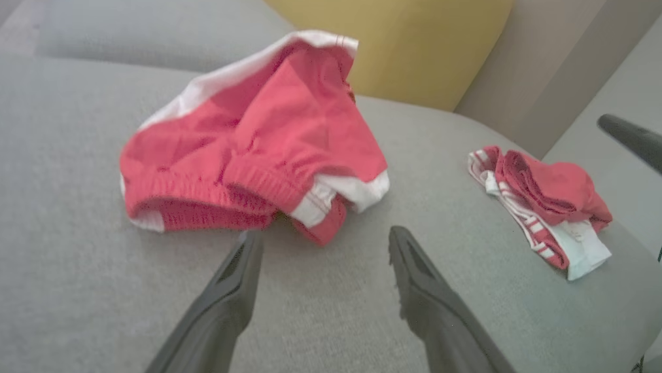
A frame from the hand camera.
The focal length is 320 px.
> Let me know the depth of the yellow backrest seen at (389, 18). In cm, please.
It's 63.6 centimeters away.
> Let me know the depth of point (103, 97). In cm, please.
I'd estimate 26.0 centimeters.
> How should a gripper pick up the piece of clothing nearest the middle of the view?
Pinch a raised fold of the fabric gently and lift it slowly so it doesn't snag or slip.
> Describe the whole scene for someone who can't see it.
Two crumpled red and white pieces of fabric lie on a grey upholstered surface, one near the middle and one off to the right. Something yellow, like a cushion, stands behind them. Two dark gripper fingers reach in from the bottom of the view.
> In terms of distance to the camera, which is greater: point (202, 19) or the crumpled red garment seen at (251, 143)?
I think point (202, 19).
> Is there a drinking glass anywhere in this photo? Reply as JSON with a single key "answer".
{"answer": "no"}
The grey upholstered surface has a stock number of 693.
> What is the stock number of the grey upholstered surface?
The stock number of the grey upholstered surface is 693.
